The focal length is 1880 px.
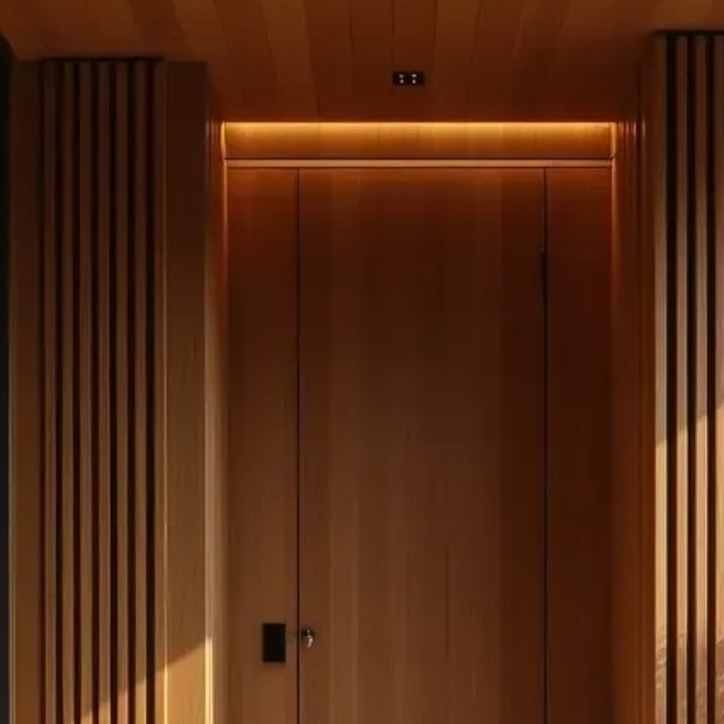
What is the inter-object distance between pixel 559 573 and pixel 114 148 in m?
2.65

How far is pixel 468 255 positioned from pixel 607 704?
2.06 meters

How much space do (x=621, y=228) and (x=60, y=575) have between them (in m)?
2.68

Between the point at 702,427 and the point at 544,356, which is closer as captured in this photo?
the point at 702,427

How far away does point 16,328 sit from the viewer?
279 inches

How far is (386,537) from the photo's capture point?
26.9 feet

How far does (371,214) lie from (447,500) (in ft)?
4.27

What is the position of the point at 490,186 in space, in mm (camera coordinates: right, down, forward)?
(566, -768, 8394)

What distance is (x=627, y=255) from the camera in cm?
752

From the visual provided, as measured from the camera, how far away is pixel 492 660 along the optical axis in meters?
8.09

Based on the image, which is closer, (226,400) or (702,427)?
(702,427)

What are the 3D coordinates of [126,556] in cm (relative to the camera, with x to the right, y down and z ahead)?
(-88, 73, 700)

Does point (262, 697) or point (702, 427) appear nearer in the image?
point (702, 427)

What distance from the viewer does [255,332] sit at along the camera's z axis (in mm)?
8338

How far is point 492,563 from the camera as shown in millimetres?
8166

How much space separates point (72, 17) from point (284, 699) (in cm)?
307

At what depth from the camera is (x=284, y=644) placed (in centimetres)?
812

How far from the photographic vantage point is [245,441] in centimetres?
826

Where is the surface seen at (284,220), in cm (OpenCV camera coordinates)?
(-34, -62, 839)

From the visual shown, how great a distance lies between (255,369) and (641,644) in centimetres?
229

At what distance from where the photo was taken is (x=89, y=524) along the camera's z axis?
7014mm
